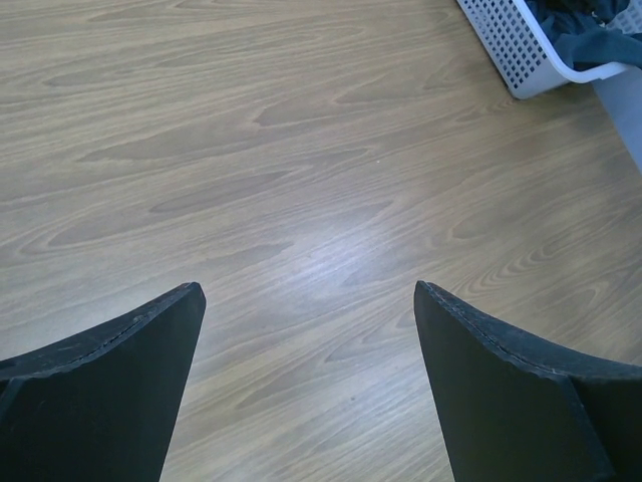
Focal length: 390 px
i need the depth for pixel x=355, y=301
Use centimeters. No need to be exact. Leave out the unit.
43

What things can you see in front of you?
I can see a white basket holding dark cloth, a wood-grain surface, and my two dark gripper fingers.

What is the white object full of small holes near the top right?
A basket

what depth is pixel x=175, y=118 at
Use centimeters. No need to be exact. Leave out the unit.
43

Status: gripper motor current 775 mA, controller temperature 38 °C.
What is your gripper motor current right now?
My gripper motor current is 775 mA.

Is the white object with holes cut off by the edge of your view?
Yes, it is.

Please tell me whether pixel x=483, y=114 or pixel x=266, y=451 is farther from the camera.
pixel x=483, y=114

What's the camera depth reading for the perforated white basket seen at x=522, y=50, in centimeters? No need to be exact. Leave out the unit.
51

